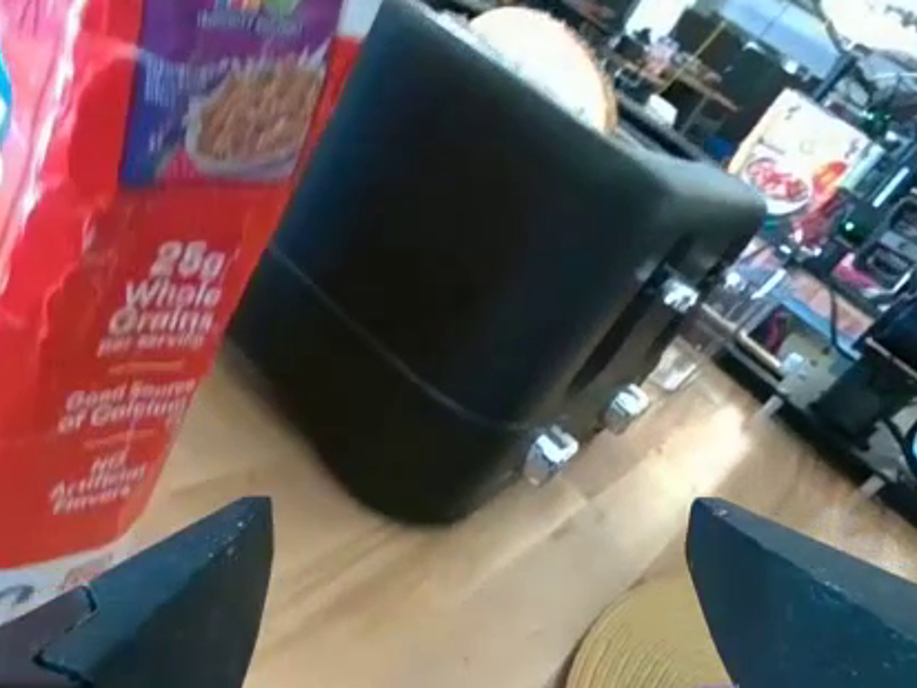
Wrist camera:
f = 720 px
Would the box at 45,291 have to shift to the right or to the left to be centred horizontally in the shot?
right
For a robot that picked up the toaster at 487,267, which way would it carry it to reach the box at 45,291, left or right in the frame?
left
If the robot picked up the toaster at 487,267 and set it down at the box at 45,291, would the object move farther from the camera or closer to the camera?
closer
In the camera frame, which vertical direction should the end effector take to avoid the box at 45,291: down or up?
down
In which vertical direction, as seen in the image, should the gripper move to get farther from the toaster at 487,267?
down
